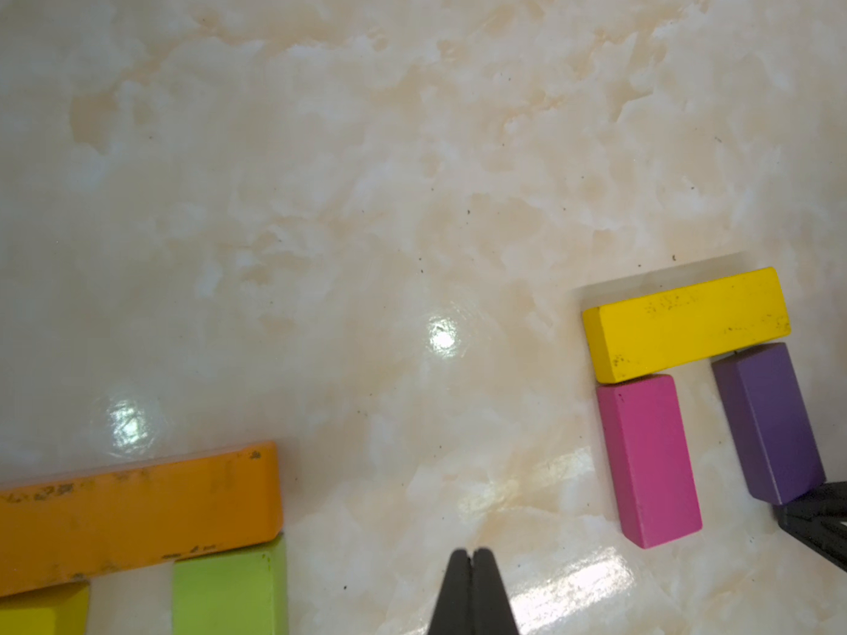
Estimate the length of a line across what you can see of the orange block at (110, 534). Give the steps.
Real size ≈ 2.8 cm
Edges: (98, 473), (117, 570)
Apparent size = √((117 − 98)² + (570 − 473)²) = 99 px
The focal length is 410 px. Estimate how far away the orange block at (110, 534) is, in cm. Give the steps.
Depth = focal length × real size ÷ apparent size = 410 × 2.8 ÷ 99 = 11.6 cm
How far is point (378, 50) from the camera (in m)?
0.167
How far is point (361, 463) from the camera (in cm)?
15.2
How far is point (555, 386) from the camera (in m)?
0.171
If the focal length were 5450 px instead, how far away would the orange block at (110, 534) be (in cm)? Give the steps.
Depth = focal length × real size ÷ apparent size = 5450 × 2.8 ÷ 99 = 154.1 cm
